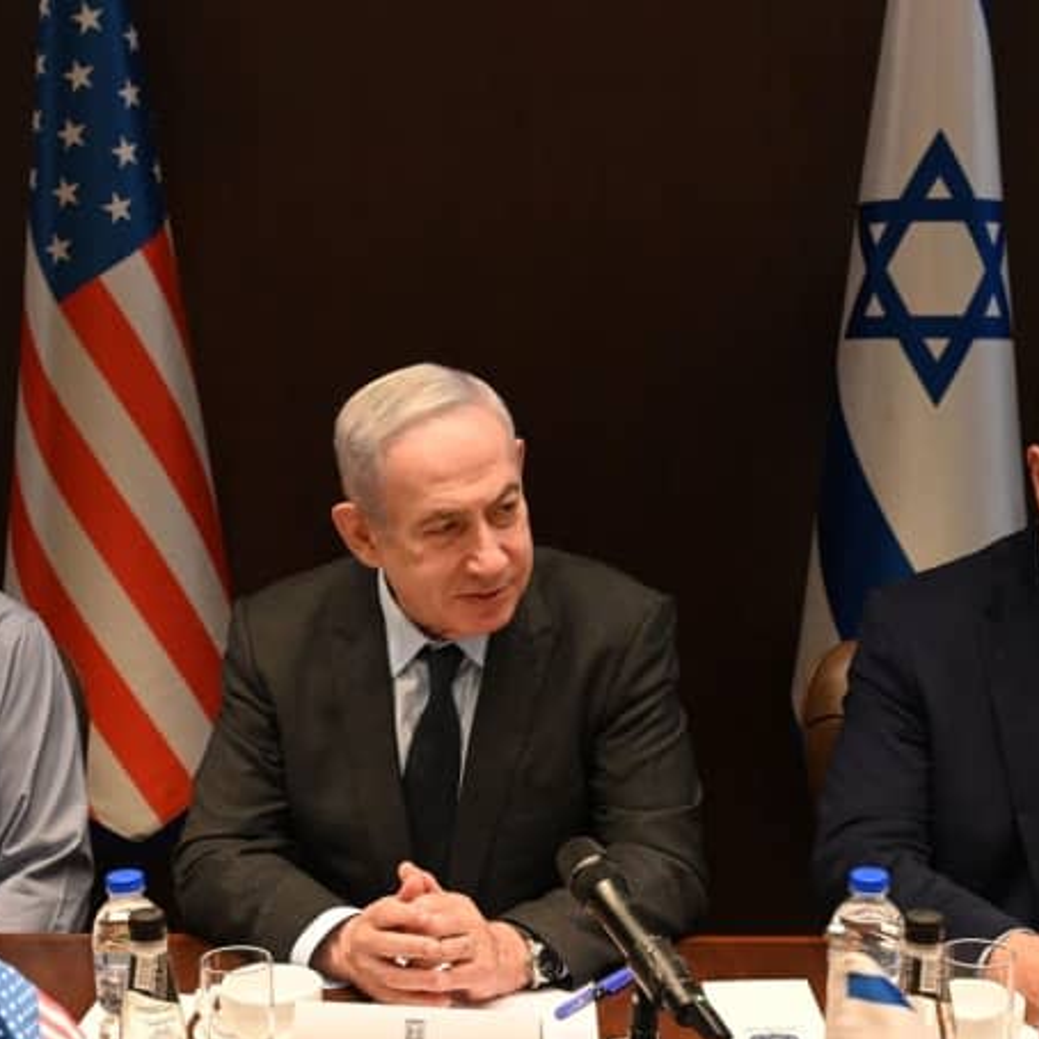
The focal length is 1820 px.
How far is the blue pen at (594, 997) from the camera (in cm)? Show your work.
Edges: (553, 1015), (633, 972)
Real size across the view ≈ 10.6 cm
Apparent size = √((633 - 553)² + (1015 - 972)²) = 91 px
Depth = focal length × real size / apparent size = 1820 × 10.6 / 91 = 212.0 cm
